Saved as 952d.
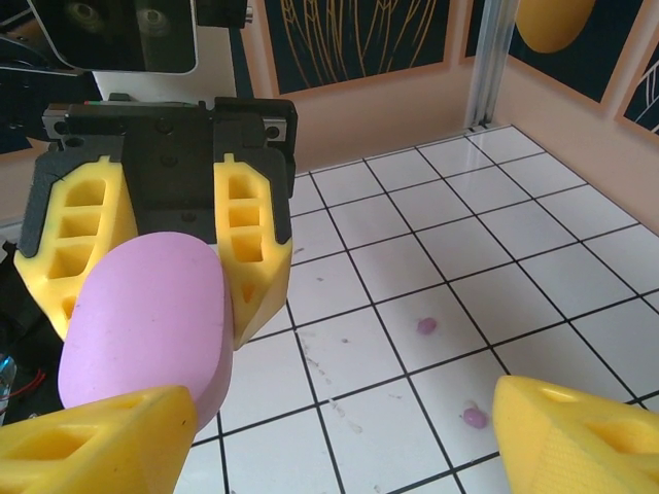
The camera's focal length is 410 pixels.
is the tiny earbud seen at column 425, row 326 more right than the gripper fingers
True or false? true
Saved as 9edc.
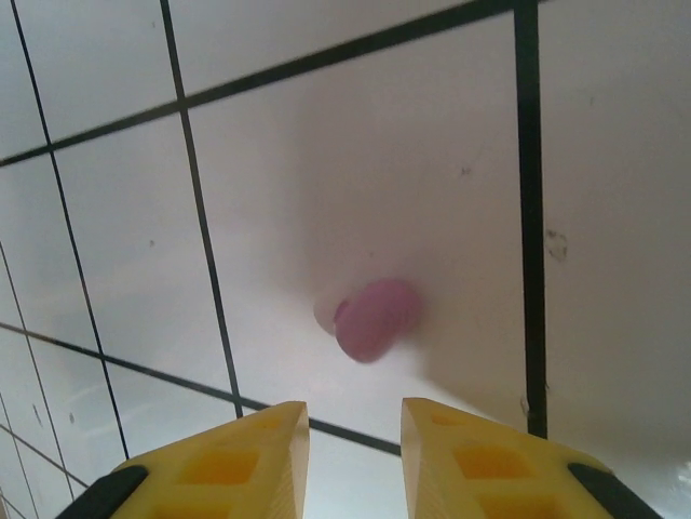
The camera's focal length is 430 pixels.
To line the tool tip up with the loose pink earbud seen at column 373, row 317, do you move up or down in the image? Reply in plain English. Up, toward the loose pink earbud seen at column 373, row 317.
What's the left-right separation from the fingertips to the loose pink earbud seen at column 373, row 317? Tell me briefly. 4 millimetres to the right, roughly.
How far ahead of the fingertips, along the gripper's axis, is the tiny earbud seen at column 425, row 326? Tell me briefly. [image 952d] Estimated 317 millimetres.
